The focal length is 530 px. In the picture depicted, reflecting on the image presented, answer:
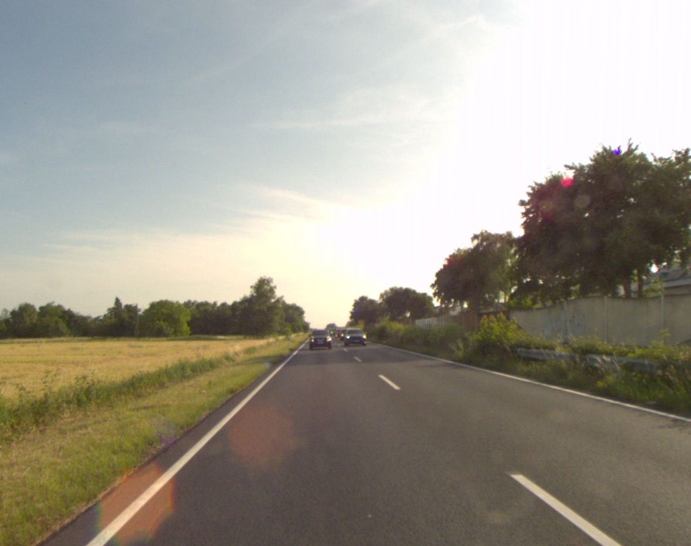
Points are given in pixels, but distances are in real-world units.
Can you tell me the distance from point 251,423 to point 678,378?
8.39 metres

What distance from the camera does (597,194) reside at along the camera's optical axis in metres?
42.8

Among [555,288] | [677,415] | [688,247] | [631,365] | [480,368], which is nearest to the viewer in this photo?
[677,415]

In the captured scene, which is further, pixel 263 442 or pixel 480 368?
pixel 480 368

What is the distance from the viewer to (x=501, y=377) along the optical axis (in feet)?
53.1

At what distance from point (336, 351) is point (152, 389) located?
17.9 meters

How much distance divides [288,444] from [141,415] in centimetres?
551

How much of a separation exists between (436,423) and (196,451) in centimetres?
412

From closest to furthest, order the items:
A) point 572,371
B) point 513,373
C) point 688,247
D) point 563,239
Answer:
point 572,371, point 513,373, point 688,247, point 563,239

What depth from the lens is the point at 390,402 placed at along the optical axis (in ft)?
38.3

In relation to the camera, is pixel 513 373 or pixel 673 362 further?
pixel 513 373

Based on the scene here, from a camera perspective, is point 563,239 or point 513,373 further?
point 563,239

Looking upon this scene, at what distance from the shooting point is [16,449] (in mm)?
10629

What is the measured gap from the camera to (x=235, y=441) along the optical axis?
7.83 m

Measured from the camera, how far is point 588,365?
1437 cm

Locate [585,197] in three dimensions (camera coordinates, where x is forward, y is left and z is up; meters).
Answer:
(44.15, -18.76, 5.63)

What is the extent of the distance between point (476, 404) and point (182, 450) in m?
6.42

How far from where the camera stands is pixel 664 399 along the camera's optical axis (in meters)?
10.2

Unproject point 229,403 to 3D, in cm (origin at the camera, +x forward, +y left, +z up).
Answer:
(1243, 281, -316)

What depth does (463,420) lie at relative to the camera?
368 inches

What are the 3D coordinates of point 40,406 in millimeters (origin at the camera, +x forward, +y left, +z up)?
(12471, 7529, -3284)

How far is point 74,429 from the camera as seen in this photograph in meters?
11.0

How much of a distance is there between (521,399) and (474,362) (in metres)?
9.70
